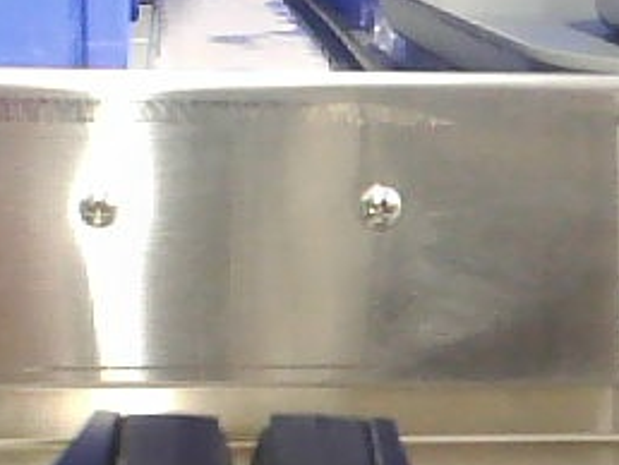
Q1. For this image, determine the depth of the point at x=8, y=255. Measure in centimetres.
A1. 23.2 cm

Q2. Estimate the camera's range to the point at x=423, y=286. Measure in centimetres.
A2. 24.2 cm

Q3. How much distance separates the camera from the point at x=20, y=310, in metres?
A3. 0.237 m

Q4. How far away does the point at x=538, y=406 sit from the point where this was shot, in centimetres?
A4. 25.6 cm

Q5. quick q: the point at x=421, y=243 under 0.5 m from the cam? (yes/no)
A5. yes

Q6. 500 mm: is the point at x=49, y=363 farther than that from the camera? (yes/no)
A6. no

